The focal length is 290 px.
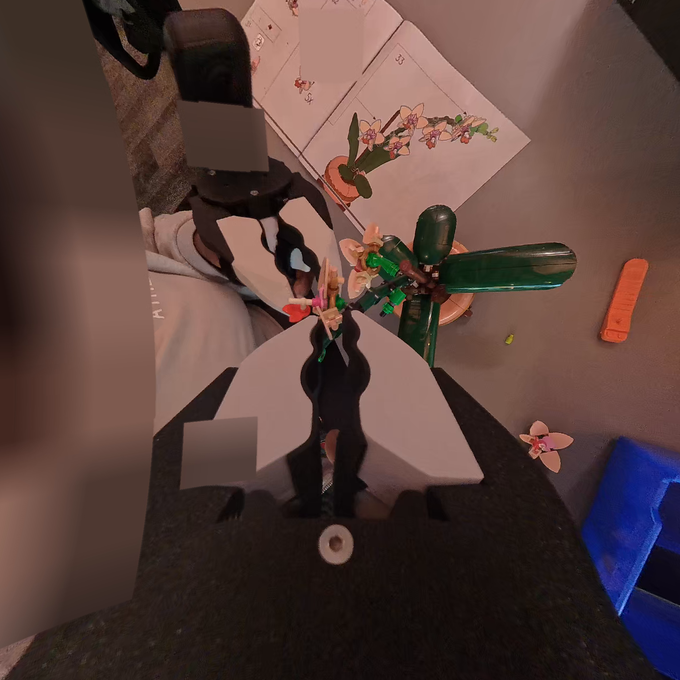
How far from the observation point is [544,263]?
7.77 inches

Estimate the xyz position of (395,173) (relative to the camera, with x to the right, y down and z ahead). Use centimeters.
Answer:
(6.3, -18.8, 33.7)

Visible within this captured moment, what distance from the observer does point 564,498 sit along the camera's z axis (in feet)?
0.967

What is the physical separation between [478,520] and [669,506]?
35.1cm

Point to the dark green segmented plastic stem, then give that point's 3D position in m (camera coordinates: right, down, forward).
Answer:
[370, 294], at (0.017, -0.024, 0.162)

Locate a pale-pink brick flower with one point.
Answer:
(329, 291)

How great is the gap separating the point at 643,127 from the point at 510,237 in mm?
124

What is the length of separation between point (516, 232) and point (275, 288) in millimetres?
255

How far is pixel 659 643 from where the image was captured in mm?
269

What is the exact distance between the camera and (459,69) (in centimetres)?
30.4

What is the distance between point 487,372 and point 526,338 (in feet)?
0.164

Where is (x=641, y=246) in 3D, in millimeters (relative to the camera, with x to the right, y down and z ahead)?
(263, -81, 259)

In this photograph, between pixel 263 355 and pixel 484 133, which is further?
pixel 484 133

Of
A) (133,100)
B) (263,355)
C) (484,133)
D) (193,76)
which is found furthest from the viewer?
(133,100)

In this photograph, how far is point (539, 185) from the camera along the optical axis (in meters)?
0.285

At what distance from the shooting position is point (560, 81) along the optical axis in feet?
0.893

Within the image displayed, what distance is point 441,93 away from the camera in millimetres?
312

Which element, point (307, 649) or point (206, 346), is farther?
point (206, 346)

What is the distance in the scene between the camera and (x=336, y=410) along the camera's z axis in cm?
51.2

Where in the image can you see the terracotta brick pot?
(456,308)
